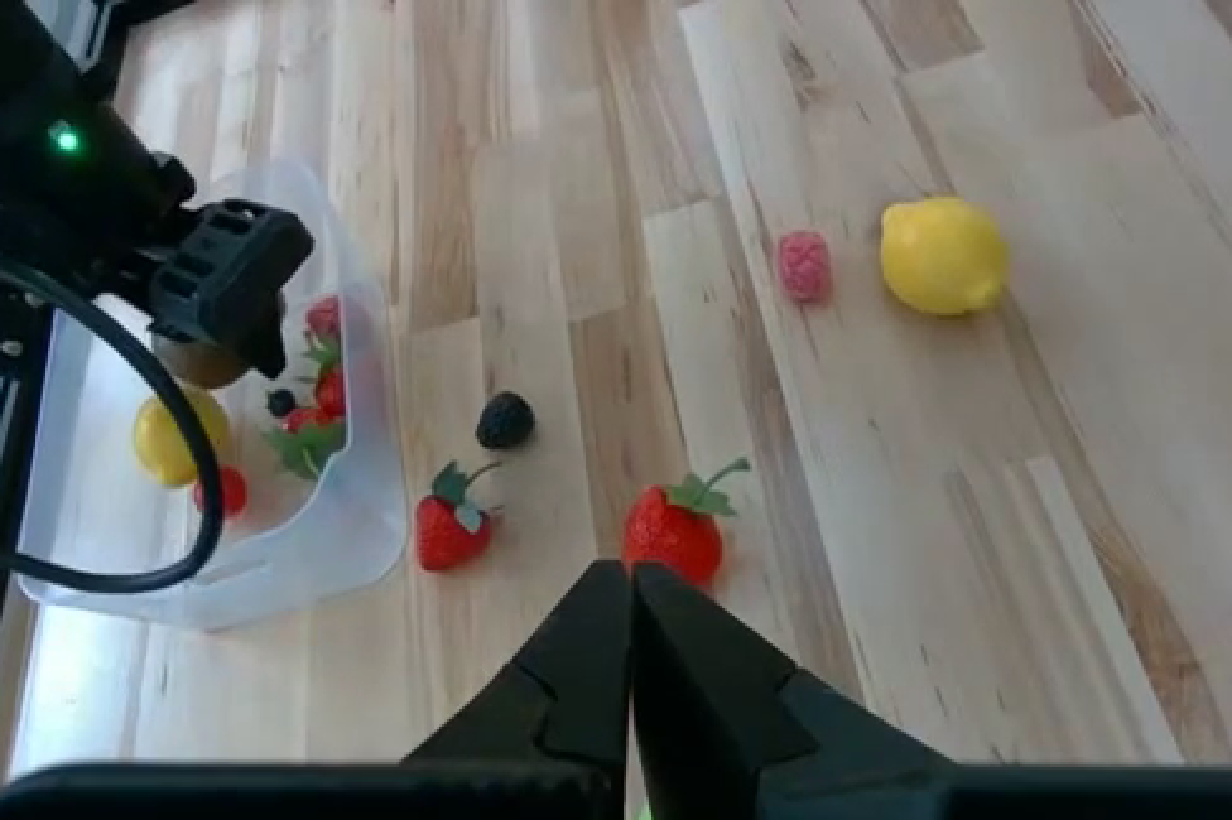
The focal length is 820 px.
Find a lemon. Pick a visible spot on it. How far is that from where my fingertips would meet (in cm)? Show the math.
Where the fingertips would meet: pixel (643, 605), depth: about 11.0 cm
Lemon: pixel (945, 253), depth: about 30.9 cm
Ahead = object depth - fingertip depth = 30.9 - 11.0 = 19.9 cm
Right of the fingertips: about 13.4 cm
Down from the fingertips: about -9.8 cm
Straight-line distance = sqrt(ahead^2 + right^2 + down^2) = sqrt(19.9^2 + 13.4^2 + (-9.8)^2) = 25.9 cm
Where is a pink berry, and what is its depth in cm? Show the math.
Location: (804, 251)
Opposite edges: (800, 230), (807, 301)
Size in pixels = sqrt((807 - 800)^2 + (301 - 230)^2) = 71 px
Physical size: about 3.0 cm
Depth = focal length * physical size / size in pixels = 820 * 3.0 / 71 = 34.6 cm
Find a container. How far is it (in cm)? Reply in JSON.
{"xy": [316, 538], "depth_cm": 32.2}
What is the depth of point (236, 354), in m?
0.316
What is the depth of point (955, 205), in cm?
31.1
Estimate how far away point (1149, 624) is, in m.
0.261
